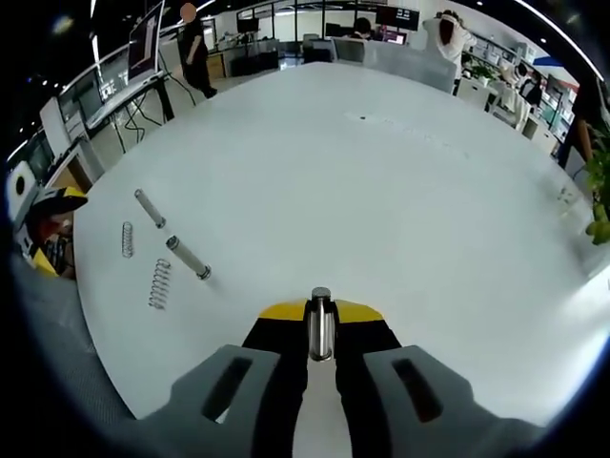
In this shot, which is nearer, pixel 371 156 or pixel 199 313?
pixel 199 313

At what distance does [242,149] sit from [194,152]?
0.345 feet

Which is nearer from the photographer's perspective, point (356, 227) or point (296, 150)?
point (356, 227)

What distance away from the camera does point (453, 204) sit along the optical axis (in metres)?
0.23

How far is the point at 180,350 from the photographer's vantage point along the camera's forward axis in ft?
0.40

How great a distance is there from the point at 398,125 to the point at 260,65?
4436 mm

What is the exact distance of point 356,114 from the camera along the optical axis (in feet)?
1.37

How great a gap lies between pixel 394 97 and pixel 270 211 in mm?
565

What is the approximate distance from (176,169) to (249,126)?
0.581 feet

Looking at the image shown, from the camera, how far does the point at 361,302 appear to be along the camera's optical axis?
0.16 metres

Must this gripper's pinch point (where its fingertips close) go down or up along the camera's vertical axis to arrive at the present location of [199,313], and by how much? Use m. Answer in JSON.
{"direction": "down", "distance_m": 0.023}

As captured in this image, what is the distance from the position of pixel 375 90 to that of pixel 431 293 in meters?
0.66

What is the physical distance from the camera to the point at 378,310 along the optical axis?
151 mm

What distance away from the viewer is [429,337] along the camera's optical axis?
0.13m

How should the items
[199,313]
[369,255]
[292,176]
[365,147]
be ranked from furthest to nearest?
[365,147] → [292,176] → [369,255] → [199,313]

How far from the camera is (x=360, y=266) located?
0.589 feet

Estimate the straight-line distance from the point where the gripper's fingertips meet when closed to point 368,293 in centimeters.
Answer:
5.8

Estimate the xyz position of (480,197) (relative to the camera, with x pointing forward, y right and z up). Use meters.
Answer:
(0.243, 0.274, 0.036)

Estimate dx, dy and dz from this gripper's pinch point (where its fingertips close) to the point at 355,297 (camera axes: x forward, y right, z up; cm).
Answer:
(3.5, 3.3, -0.4)

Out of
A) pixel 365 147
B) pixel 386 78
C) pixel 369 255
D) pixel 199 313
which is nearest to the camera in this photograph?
pixel 199 313

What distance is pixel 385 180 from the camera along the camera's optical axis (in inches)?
10.29

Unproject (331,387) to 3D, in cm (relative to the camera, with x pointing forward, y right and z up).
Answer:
(11.0, 1.4, -12.5)

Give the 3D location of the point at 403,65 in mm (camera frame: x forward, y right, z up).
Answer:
(693, 442, 746)

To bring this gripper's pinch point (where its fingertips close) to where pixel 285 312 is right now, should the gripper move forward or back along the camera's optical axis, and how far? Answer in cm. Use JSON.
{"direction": "back", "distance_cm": 2.9}

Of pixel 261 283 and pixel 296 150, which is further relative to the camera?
pixel 296 150

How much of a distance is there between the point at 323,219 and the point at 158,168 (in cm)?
33.6

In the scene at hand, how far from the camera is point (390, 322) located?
14.3 centimetres
